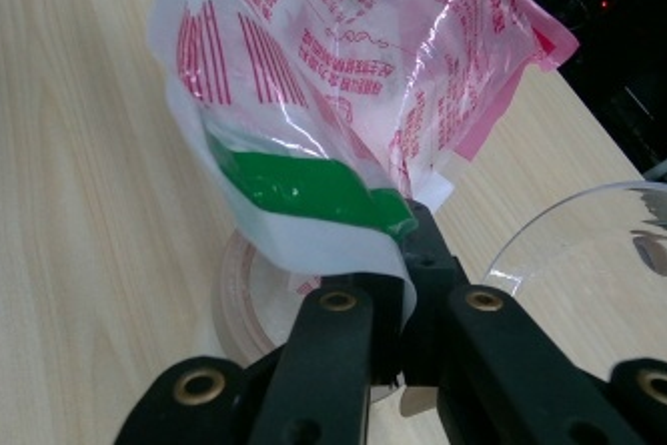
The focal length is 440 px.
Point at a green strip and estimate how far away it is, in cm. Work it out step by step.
Position in the image: (297, 187)
Opposite edges: (303, 214), (315, 160)
Size in the image = √((315 − 303)² + (214 − 160)²) = 55 px
Physical size ≈ 1.2 cm
Distance from the camera = focal length × physical size ÷ size in the image = 440 × 1.2 ÷ 55 = 9.6 cm
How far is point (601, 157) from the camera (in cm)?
46.8
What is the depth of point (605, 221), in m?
0.139
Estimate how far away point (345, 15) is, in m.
0.138
